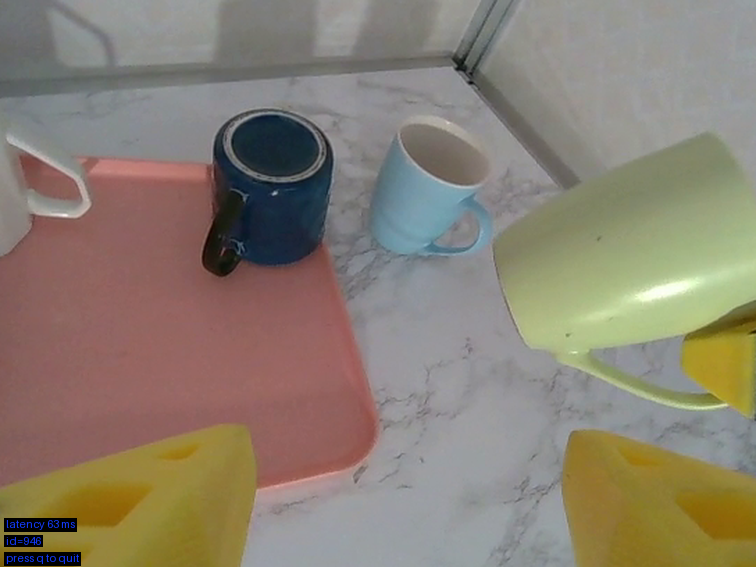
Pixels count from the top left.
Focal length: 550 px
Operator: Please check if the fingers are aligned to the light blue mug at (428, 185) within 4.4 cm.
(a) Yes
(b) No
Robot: b
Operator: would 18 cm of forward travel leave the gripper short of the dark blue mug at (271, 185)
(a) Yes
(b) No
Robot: a
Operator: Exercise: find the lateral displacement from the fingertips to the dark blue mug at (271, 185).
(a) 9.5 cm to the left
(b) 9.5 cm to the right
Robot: a
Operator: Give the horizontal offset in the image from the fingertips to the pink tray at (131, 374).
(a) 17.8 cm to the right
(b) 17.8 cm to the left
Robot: b
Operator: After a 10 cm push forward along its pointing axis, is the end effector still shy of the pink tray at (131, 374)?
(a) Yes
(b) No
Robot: a
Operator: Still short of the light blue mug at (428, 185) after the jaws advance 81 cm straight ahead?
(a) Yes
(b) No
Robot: b
